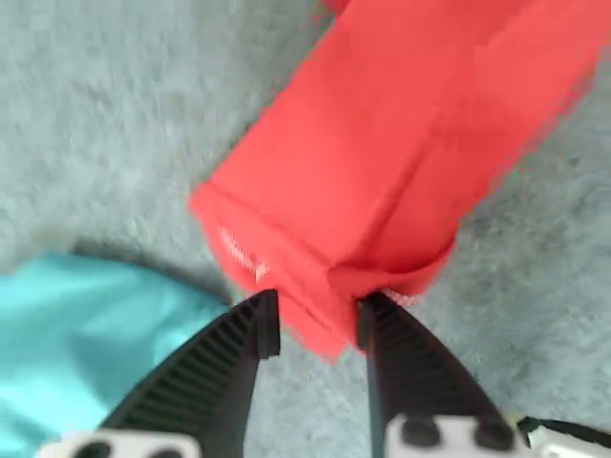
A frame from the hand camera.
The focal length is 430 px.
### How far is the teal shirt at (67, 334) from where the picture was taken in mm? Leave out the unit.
219

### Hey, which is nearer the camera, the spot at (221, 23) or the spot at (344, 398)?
spot at (221, 23)

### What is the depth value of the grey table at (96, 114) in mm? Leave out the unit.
238

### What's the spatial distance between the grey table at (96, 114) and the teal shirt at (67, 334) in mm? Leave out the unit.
118

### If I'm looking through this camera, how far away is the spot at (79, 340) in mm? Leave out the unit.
219

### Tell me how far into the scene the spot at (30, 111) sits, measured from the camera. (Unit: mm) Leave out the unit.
242

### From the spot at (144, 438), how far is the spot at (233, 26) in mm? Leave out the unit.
199

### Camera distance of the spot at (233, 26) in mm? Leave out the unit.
218

